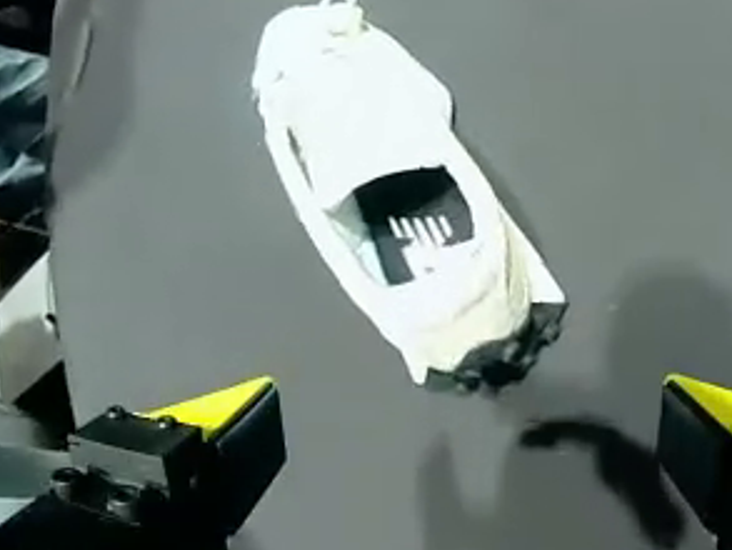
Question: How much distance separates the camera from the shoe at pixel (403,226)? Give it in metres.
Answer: 0.284 metres

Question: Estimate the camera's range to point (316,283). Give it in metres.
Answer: 0.345 metres

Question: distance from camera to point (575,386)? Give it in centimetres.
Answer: 26.3 centimetres

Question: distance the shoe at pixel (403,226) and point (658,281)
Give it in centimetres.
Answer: 14.3 centimetres

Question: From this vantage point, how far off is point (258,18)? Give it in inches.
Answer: 17.5 inches

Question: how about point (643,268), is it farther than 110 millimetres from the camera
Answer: Yes

